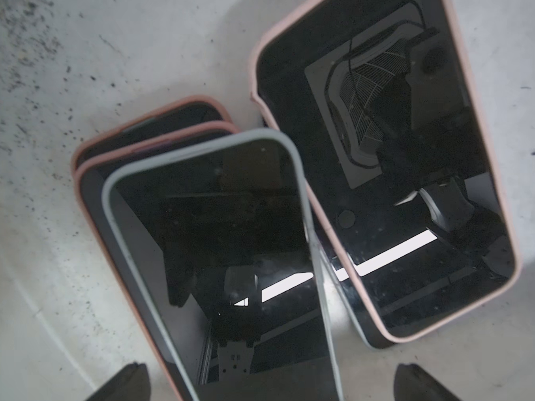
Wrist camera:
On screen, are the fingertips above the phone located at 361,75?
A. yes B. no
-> B.
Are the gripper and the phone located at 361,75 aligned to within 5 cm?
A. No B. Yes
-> A.
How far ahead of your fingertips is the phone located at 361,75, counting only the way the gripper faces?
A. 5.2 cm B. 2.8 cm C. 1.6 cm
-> A.
